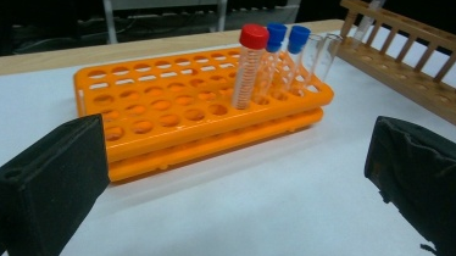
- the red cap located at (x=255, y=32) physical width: 2 centimeters.
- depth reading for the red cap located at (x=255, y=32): 19 centimeters.
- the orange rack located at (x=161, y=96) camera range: 24 centimeters.
